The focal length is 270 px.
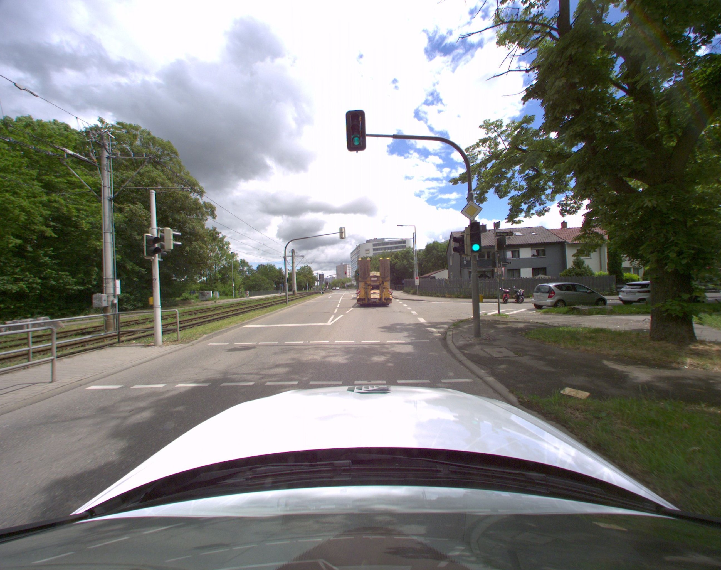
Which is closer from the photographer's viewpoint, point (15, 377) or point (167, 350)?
point (15, 377)

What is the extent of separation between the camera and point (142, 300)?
25296 millimetres

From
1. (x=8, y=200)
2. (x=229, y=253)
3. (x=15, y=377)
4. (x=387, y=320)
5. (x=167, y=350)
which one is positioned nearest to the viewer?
(x=15, y=377)

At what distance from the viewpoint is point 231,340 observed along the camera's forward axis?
7851 millimetres

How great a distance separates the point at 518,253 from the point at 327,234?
27197 millimetres

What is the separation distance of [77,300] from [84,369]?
24.1m

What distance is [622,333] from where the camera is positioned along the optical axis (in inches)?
246

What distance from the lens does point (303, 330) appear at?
9110mm

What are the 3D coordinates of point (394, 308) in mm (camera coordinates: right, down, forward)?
(1927, 1643, 18011)

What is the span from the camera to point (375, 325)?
10260 mm

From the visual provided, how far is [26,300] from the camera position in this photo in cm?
1827

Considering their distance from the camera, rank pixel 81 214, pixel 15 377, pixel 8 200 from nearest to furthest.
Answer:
1. pixel 15 377
2. pixel 8 200
3. pixel 81 214

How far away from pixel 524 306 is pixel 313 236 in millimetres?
16618

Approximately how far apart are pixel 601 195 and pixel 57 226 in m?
30.5

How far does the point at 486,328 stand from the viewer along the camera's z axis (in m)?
8.38

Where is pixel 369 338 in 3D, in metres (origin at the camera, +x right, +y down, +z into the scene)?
(0.11, 1.57, 7.73)

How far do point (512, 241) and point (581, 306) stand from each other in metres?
26.2

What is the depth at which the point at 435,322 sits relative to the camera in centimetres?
1079

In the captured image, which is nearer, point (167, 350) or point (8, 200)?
point (167, 350)

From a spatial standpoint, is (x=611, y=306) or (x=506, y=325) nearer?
(x=506, y=325)

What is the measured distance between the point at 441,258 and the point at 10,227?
50.5 m

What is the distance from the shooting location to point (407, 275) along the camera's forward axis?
54606 mm

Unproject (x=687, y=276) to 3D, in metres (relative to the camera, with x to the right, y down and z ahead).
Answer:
(6.19, -0.14, 5.19)
